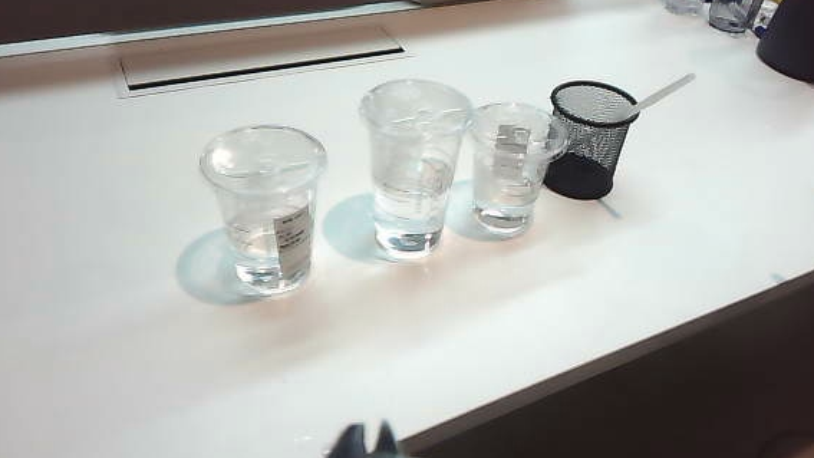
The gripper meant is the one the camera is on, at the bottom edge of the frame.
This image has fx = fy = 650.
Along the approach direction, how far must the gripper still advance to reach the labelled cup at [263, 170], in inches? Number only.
14.9
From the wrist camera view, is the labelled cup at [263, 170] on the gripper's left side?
yes
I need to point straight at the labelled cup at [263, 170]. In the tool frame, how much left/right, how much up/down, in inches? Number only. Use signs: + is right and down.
[-4.9, 5.9]
